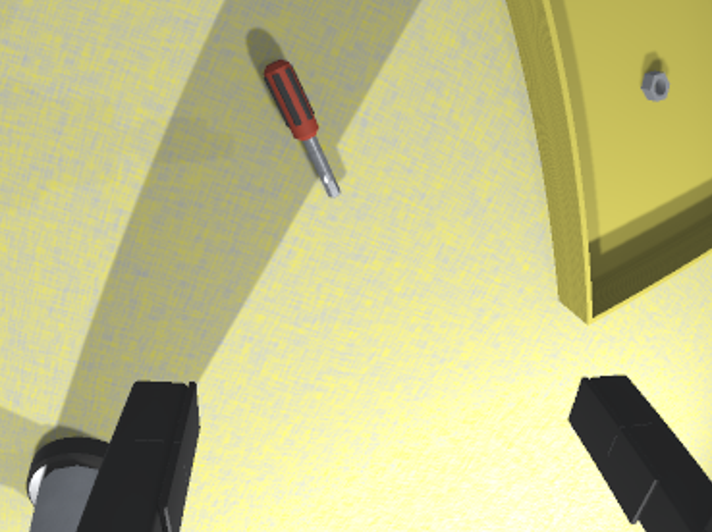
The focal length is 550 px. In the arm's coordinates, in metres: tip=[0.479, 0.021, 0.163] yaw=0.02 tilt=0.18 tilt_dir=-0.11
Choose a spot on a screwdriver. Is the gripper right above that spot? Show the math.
Screwdriver: at (300, 118)
Spot straight below the gripper: (261, 160)
Gap right in the picture ≈ 0.018 m
Gap up in the picture ≈ 0.026 m
Picture right, in the arm's axes = (cos(yaw), sin(yaw)) = (cos(0.02), sin(0.02)) = (1.000, 0.020)
Picture up, in the arm's axes = (-sin(yaw), cos(yaw)) = (-0.020, 1.000)
Move = gap right × picture right + gap up × picture up = 0.018 × (1.000, 0.020) + 0.026 × (-0.020, 1.000) = (0.017, 0.026) m
New position = tip + move = (0.479, 0.021) + (0.017, 0.026) = (0.496, 0.047) m
Length of the move = √(0.017² + 0.026²) = 0.031 m
Lined up (within 0.02 m)? 0.031 ≥ 0.02, so no
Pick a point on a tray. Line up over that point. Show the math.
Tray: at (631, 143)
Spot straight below the gripper: (261, 160)
Gap right in the picture ≈ 0.263 m
Gap up in the picture ≈ 0.017 m
Picture right, in the arm's axes = (cos(yaw), sin(yaw)) = (cos(0.02), sin(0.02)) = (1.000, 0.020)
Picture up, in the arm's axes = (-sin(yaw), cos(yaw)) = (-0.020, 1.000)
Move = gap right × picture right + gap up × picture up = 0.263 × (1.000, 0.020) + 0.017 × (-0.020, 1.000) = (0.263, 0.022) m
New position = tip + move = (0.479, 0.021) + (0.263, 0.022) = (0.742, 0.043) m
Length of the move = √(0.263² + 0.022²) = 0.264 m
Lined up before moving (within 0.02 m)? 0.264 ≥ 0.02, so no
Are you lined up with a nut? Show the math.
Nut: at (658, 83)
Spot straight below the gripper: (261, 160)
Gap right in the picture ≈ 0.280 m
Gap up in the picture ≈ 0.063 m
Picture right, in the arm's axes = (cos(yaw), sin(yaw)) = (cos(0.02), sin(0.02)) = (1.000, 0.020)
Picture up, in the arm's axes = (-sin(yaw), cos(yaw)) = (-0.020, 1.000)
Move = gap right × picture right + gap up × picture up = 0.280 × (1.000, 0.020) + 0.063 × (-0.020, 1.000) = (0.279, 0.069) m
New position = tip + move = (0.479, 0.021) + (0.279, 0.069) = (0.758, 0.090) m
Length of the move = √(0.279² + 0.069²) = 0.287 m
Lined up (within 0.02 m)? 0.287 ≥ 0.02, so no
